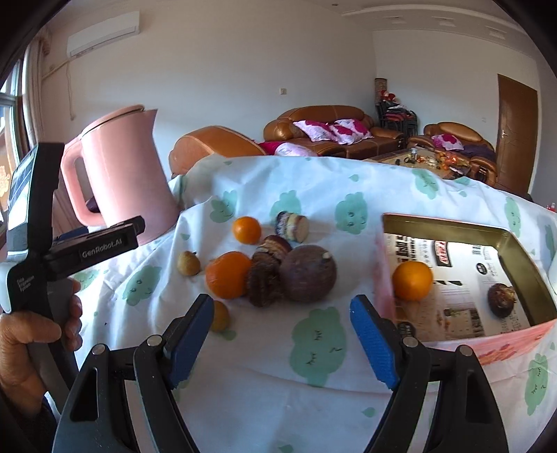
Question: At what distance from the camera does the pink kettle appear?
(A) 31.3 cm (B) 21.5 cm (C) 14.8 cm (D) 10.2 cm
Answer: (B)

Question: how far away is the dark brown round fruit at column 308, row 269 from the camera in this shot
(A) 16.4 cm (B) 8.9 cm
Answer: (A)

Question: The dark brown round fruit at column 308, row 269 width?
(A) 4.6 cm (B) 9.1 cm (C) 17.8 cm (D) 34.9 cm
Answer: (A)

